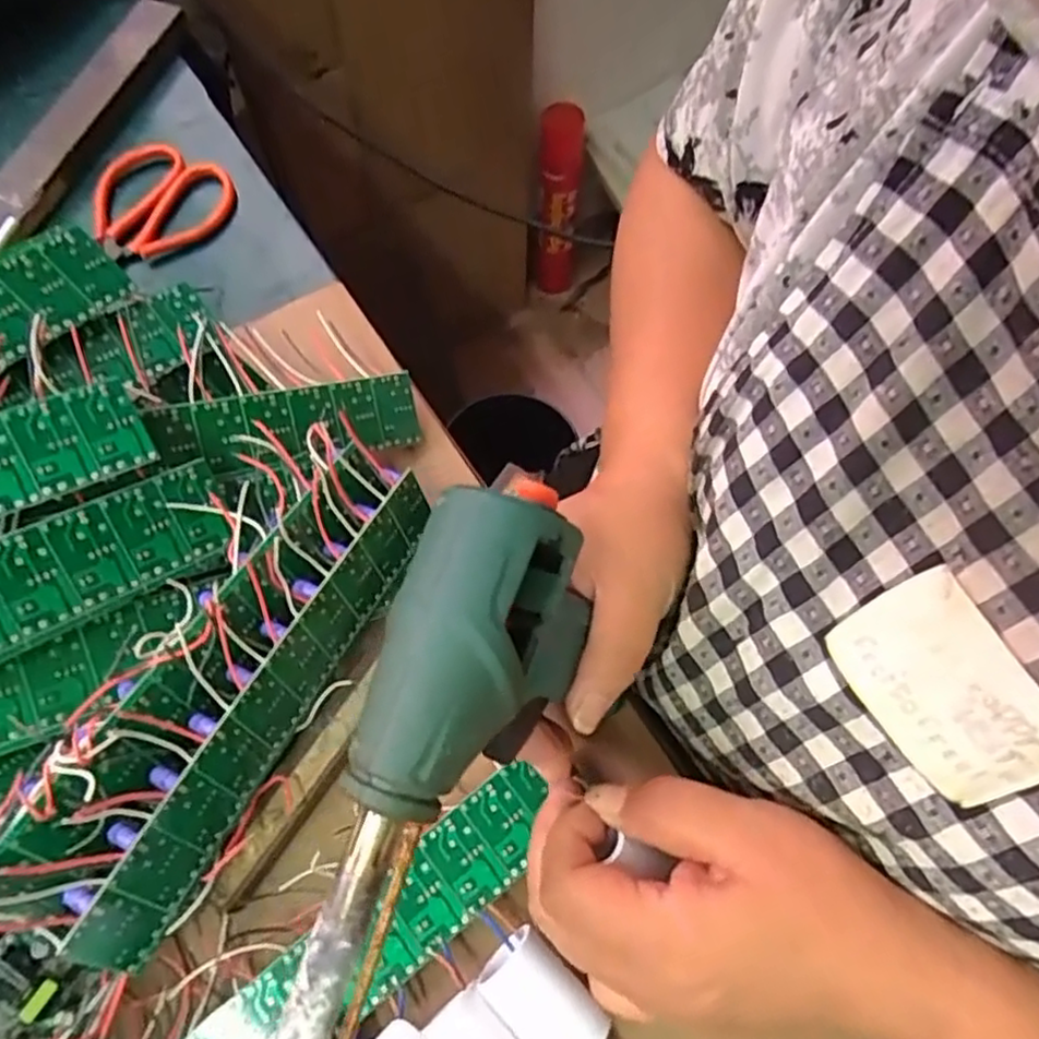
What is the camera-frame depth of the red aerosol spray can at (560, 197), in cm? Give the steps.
Opposite edges: (563, 100), (558, 294)
Actual size parallel to the image plane: about 29.7 cm
Size in pixels = sqrt((563 - 558)^2 + (294 - 100)^2) = 194 px
Focal length: about 730 px
Depth = focal length * actual size / size in pixels = 730 * 29.7 / 194 = 111.8 cm
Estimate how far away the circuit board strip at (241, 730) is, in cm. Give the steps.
Opposite edges: (423, 498), (94, 968)
Actual size parallel to the image plane: about 22.4 cm
Size in pixels = sqrt((423 - 94)^2 + (968 - 498)^2) = 574 px
Depth = focal length * actual size / size in pixels = 730 * 22.4 / 574 = 28.5 cm
